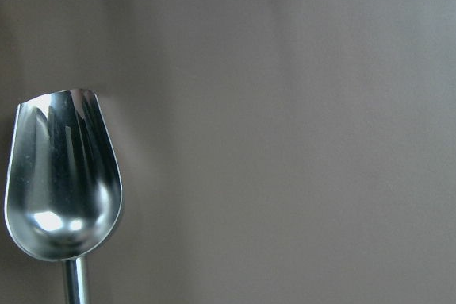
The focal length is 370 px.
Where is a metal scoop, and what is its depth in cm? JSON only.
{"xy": [63, 208], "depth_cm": 31.6}
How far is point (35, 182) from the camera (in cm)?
31.4
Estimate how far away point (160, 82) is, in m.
0.344
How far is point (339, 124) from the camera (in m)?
0.350
